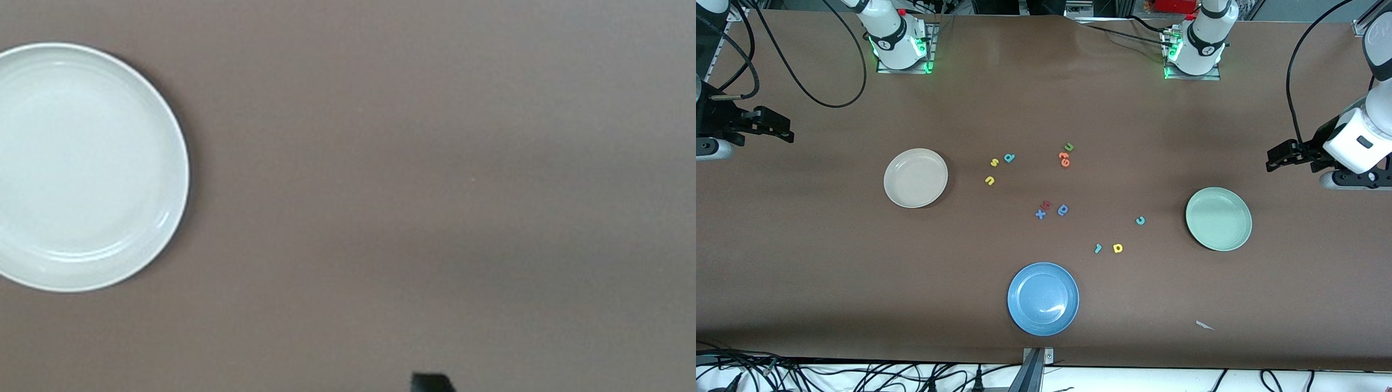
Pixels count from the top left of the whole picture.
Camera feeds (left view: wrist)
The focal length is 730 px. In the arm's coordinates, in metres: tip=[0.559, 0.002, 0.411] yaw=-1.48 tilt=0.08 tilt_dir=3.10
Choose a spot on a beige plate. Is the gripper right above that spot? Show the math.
Beige plate: pixel (61, 166)
Going straight down, the gripper lands at: (237, 96)
Gap right in the picture ≈ -0.142 m
Gap up in the picture ≈ -0.054 m
Picture right, in the arm's axes = (cos(yaw), sin(yaw)) = (cos(-1.48), sin(-1.48)) = (0.091, -0.996)
Picture up, in the arm's axes = (-sin(yaw), cos(yaw)) = (0.996, 0.091)
Move = gap right × picture right + gap up × picture up = -0.142 × (0.091, -0.996) + (-0.054) × (0.996, 0.091) = (-0.067, 0.137) m
Target = tip + move = (0.559, 0.002) + (-0.067, 0.137) = (0.492, 0.139) m
Distance to move = √((-0.067)² + 0.137²) = 0.153 m
Lined up (within 0.02 m)? 0.153 ≥ 0.02, so no
